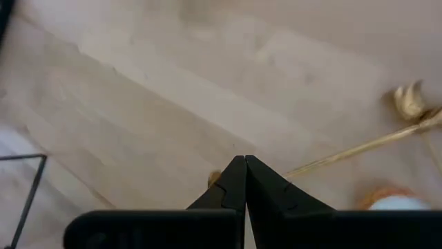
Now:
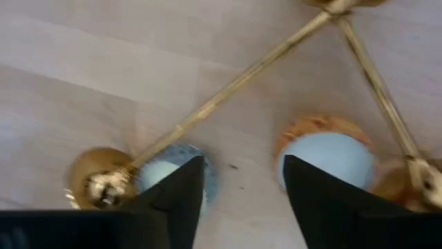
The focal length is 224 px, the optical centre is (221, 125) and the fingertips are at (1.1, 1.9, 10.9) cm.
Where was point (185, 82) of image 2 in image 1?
[300, 145]
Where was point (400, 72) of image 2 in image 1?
out of view
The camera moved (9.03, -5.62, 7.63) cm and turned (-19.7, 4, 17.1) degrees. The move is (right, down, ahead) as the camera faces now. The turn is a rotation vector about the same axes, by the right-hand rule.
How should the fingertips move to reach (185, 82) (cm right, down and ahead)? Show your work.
Same point in image 1: (300, 145)
Lens distortion: small
With the camera's turn undone = (300, 145) rotated by (19.7, -4, -17.1) degrees = (277, 45)
Shift in x = 277 - 185 = 92 px
Pixels from centre = 277 - 221 = 56 px
Depth = (focal length * move right - pixels from centre * move ahead) / shift = (224 * 9.03 - 56 * 7.63) / 92 = (2022.72 - 427.28) / 92 = 1595.44 / 92 = 17.3 cm
Right of the camera = (x - centre x) * depth / focal length = (185 - 221) * 17.3 / 224 = -2.8 cm
Down from the camera = (y - centre y) * depth / focal length = (82 - 125) * 17.3 / 224 = -3.3 cm
From the fingertips = (right, down, depth) - fingertips = (-2.8, -3.3, 17.3) - (1.1, 1.9, 10.9) = (-3.9, -5.2, 6.4) cm
Between the fingers? no
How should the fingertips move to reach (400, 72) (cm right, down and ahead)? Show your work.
Same point in image 1: out of view, so can't triangulate
Depth ~ 13.5 cm
Right of the camera = (x - centre x) * depth / focal length = (400 - 221) * 13.5 / 224 = 10.8 cm
Down from the camera = (y - centre y) * depth / focal length = (72 - 125) * 13.5 / 224 = -3.2 cm
From the fingertips = (right, down, depth) - fingertips = (10.8, -3.2, 13.5) - (1.1, 1.9, 10.9) = (9.7, -5.1, 2.6) cm
Between the fingers? no
